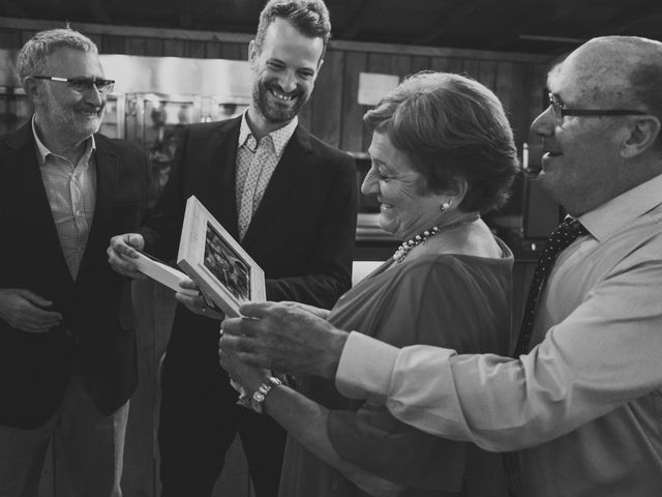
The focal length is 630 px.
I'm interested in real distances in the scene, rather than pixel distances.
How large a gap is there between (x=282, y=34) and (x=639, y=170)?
121 cm

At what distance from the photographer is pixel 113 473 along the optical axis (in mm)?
2111

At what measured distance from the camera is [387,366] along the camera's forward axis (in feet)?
3.36

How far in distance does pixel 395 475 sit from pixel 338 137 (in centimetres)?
569

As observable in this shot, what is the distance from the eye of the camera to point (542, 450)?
3.67 feet

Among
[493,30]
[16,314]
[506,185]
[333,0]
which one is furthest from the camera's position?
[493,30]

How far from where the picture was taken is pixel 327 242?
192cm

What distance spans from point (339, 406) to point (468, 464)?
0.27 m

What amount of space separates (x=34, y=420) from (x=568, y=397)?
163 cm

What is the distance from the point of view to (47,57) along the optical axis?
81.4 inches

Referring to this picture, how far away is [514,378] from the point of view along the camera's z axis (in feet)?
3.22

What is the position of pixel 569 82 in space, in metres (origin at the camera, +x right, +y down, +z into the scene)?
(0.41, -0.29, 1.09)

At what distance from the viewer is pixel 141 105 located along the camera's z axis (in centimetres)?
554

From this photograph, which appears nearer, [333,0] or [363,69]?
[333,0]

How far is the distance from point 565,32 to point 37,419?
5403 millimetres

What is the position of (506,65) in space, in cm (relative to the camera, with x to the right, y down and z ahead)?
(191, -198, 681)

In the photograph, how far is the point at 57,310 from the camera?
1.95m

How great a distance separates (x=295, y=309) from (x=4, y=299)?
117cm

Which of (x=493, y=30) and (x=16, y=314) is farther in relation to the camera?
(x=493, y=30)

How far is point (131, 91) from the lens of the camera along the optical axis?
5617mm

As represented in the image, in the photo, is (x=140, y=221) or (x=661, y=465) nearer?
(x=661, y=465)

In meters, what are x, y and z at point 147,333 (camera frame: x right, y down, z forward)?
(-0.75, 0.35, 2.57)

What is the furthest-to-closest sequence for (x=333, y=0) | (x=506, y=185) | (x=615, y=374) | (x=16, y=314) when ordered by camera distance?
(x=333, y=0), (x=16, y=314), (x=506, y=185), (x=615, y=374)
